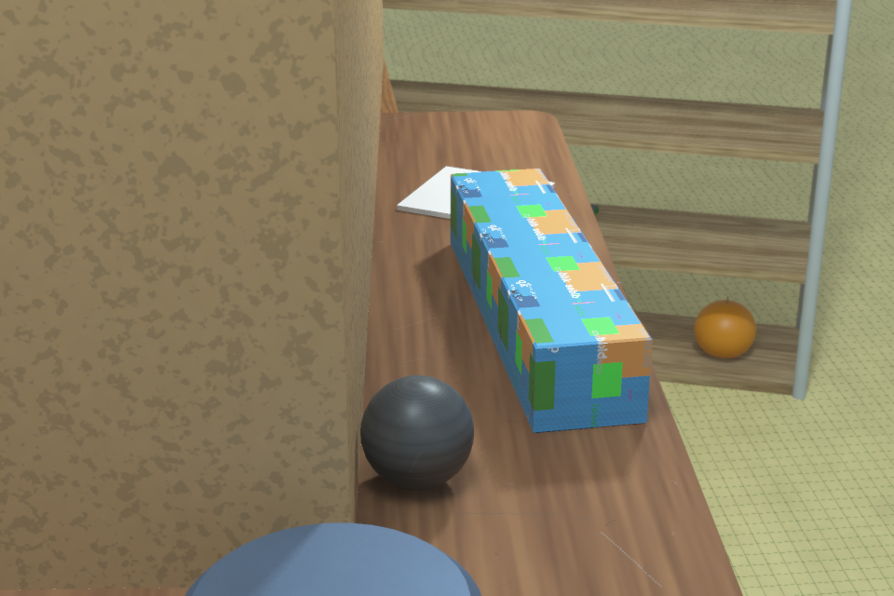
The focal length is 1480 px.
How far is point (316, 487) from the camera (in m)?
0.455
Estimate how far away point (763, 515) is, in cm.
161.4
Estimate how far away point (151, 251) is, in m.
0.420
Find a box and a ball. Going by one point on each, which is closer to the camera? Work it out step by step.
Box: at (548, 304), depth ≈ 57.3 cm
Ball: at (417, 432), depth ≈ 49.8 cm
Comparison: 49.8 < 57.3
Answer: ball
